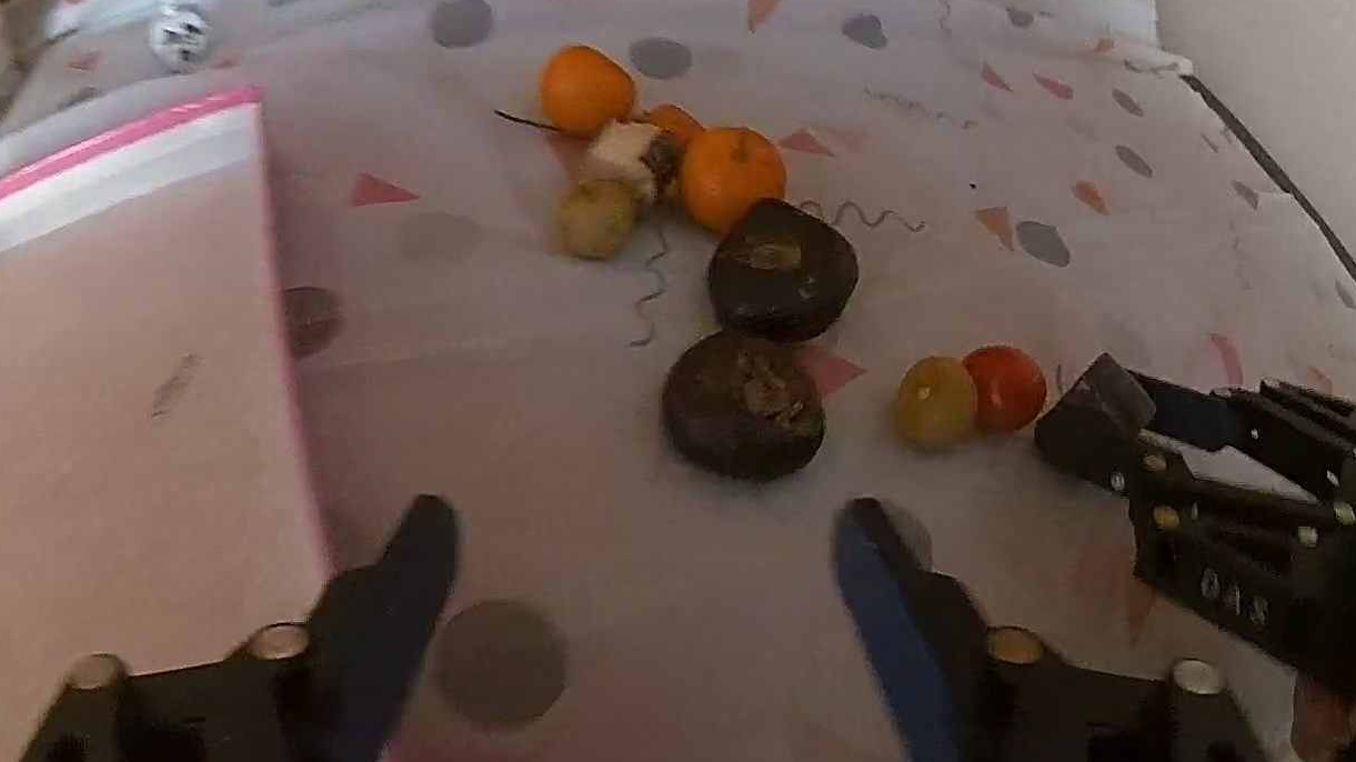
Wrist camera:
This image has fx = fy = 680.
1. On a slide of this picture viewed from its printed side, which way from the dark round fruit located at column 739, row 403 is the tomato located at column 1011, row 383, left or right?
Right.
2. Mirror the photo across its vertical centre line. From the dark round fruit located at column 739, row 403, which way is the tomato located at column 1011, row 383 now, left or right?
Left.
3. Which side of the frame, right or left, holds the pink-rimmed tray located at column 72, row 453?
Left.
